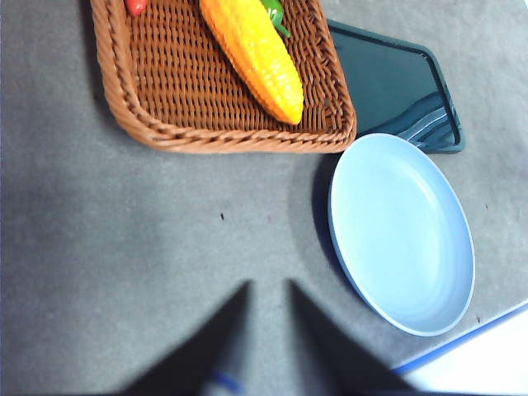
Input: Is the fingertip distance to the brown wicker basket near (175,91) shorter than 40 centimeters? Answer yes or no.
Output: yes
Input: Where do I need to move, side to side and up and down, to be pointing at the corn near (241,25)?
Output: left 2.4 centimeters; up 9.5 centimeters
Input: Advance the TCP 30 centimeters along its approach direction: would it remain short of the corn near (241,25)? Answer yes or no.
Output: no
